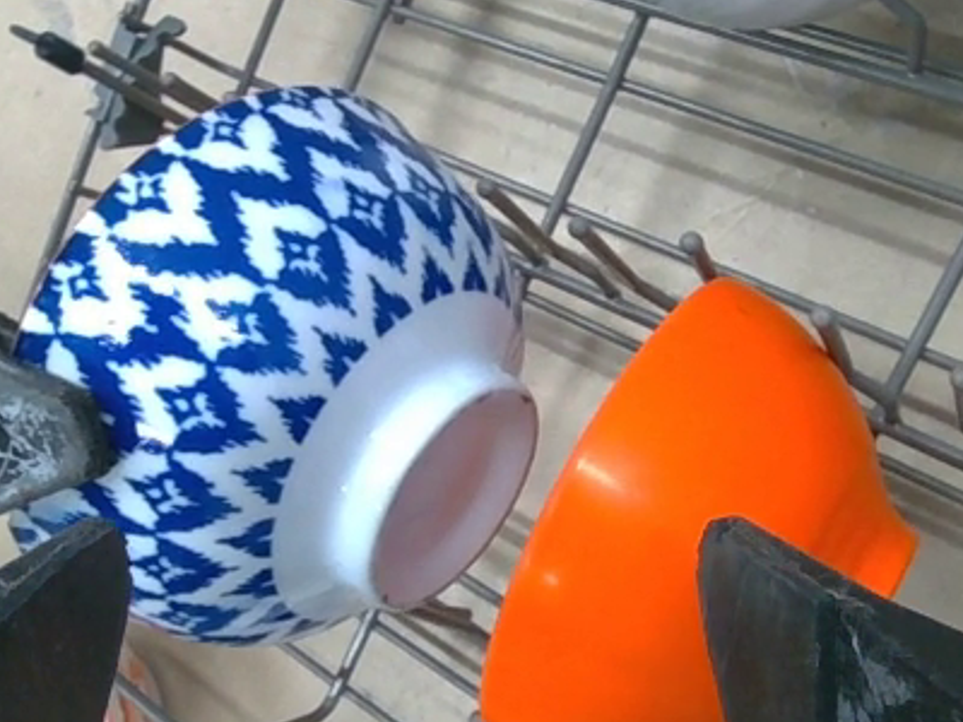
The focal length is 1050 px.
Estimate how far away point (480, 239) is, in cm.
19.4
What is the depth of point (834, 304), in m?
0.307
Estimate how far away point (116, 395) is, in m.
0.164
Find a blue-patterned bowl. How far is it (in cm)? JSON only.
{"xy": [239, 350], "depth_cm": 16.2}
